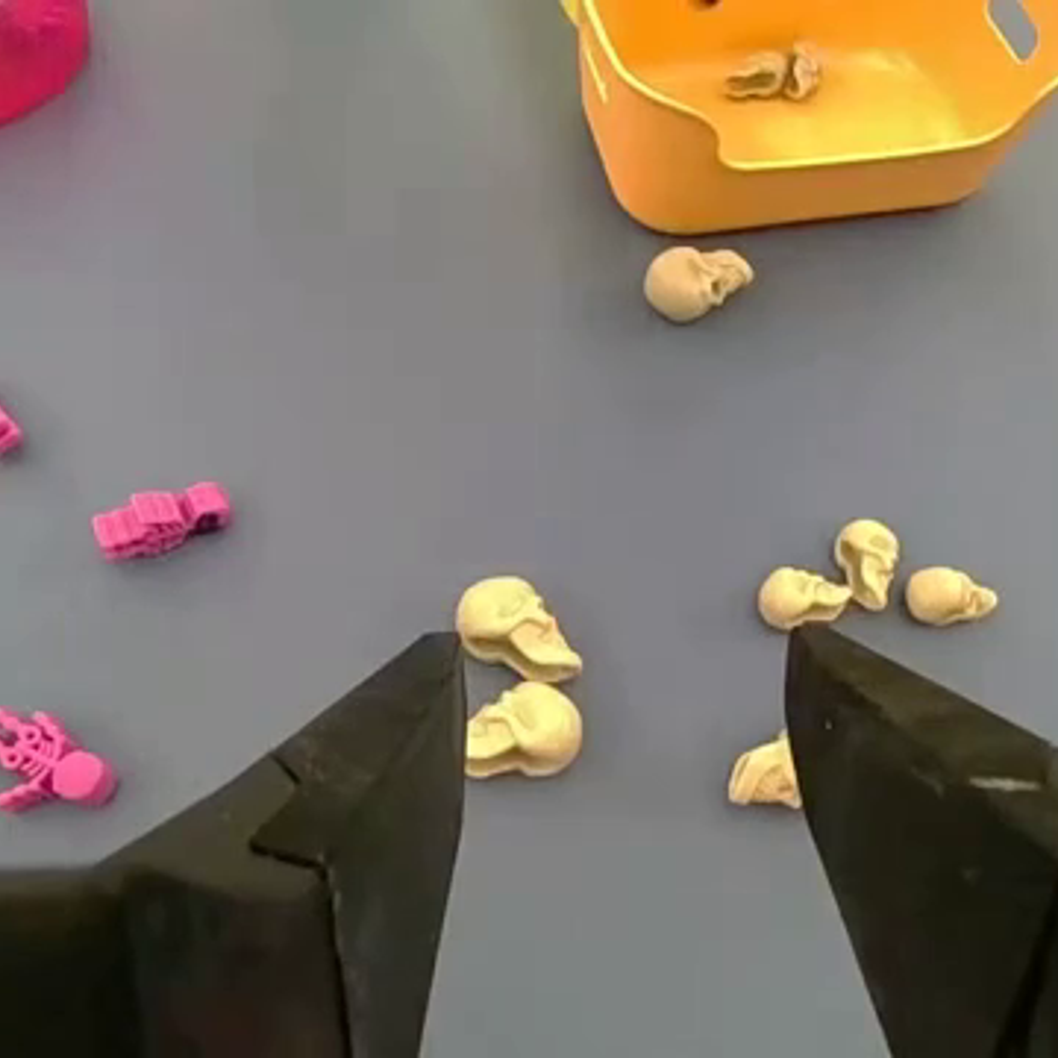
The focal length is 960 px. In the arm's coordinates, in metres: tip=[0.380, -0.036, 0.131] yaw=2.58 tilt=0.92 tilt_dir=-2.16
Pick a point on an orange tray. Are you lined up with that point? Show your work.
Orange tray: at (830, 133)
Going straight down, the gripper lands at: (559, 907)
Error right in the image ≈ 0.104 m
Error up in the image ≈ 0.267 m
Image right, in the arm's axes = (cos(yaw), sin(yaw)) = (cos(2.58), sin(2.58)) = (-0.846, 0.533)
Image up, in the arm's axes = (-sin(yaw), cos(yaw)) = (-0.533, -0.846)
Move = error right × image right + error up × image up = 0.104 × (-0.846, 0.533) + 0.267 × (-0.533, -0.846) = (-0.230, -0.170) m
Goal = tip + move = (0.380, -0.036) + (-0.230, -0.170) = (0.150, -0.206) m
Length of the move = √((-0.230)² + (-0.170)²) = 0.286 m
Lined up (within 0.02 m)? 0.286 ≥ 0.02, so no
